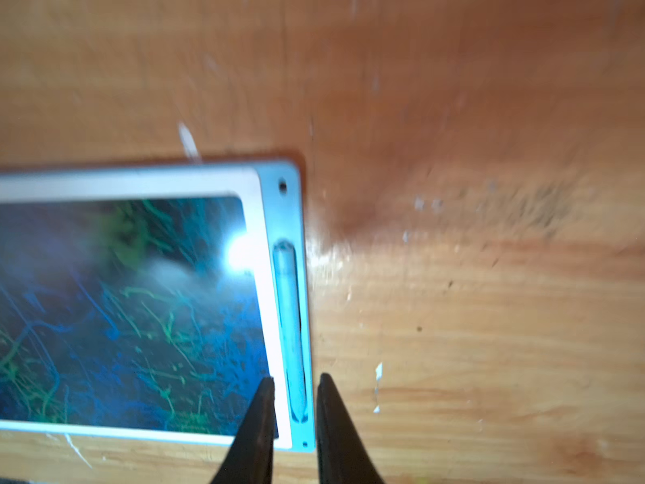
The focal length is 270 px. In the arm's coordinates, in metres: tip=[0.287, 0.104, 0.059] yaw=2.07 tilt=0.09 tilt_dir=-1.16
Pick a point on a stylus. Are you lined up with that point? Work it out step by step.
Stylus: at (285, 261)
Spot straight below the gripper: (308, 306)
Offset right in the image ≈ -0.011 m
Offset up in the image ≈ 0.024 m
Image right, in the arm's axes = (cos(yaw), sin(yaw)) = (cos(2.07), sin(2.07)) = (-0.479, 0.878)
Image up, in the arm's axes = (-sin(yaw), cos(yaw)) = (-0.878, -0.479)
Move = offset right × image right + offset up × image up = -0.011 × (-0.479, 0.878) + 0.024 × (-0.878, -0.479) = (-0.016, -0.021) m
Goal = tip + move = (0.287, 0.104) + (-0.016, -0.021) = (0.271, 0.083) m
Length of the move = √((-0.016)² + (-0.021)²) = 0.026 m
Lined up (within 0.02 m)? 0.026 ≥ 0.02, so no
